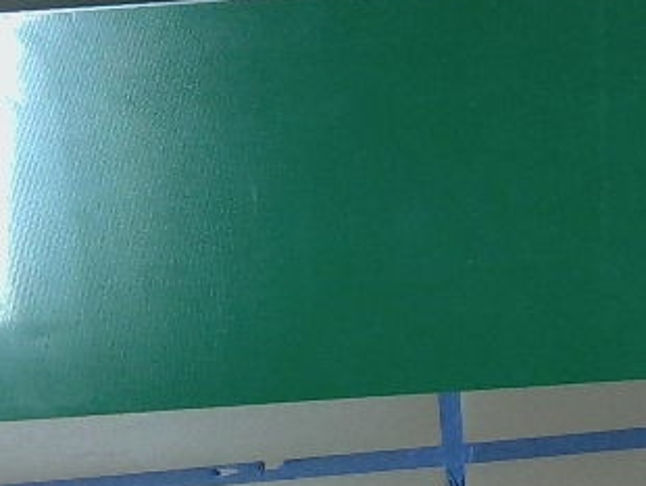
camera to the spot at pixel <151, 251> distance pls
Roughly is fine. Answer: 36 cm
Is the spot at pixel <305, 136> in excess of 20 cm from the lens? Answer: Yes
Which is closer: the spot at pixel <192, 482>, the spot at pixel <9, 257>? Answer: The spot at pixel <9, 257>
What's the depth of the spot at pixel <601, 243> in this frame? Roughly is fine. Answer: 35 cm
